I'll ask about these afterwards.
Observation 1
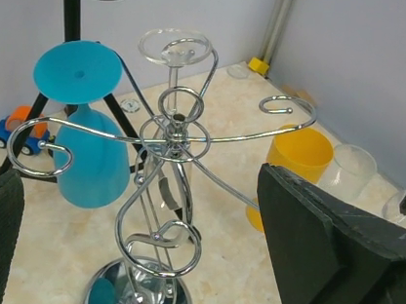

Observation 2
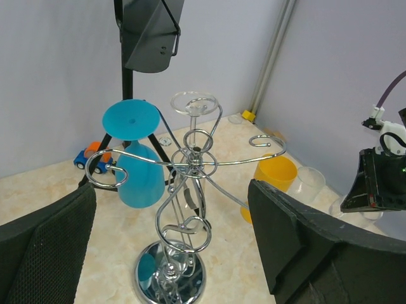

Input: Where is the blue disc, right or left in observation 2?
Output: left
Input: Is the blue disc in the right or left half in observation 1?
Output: left
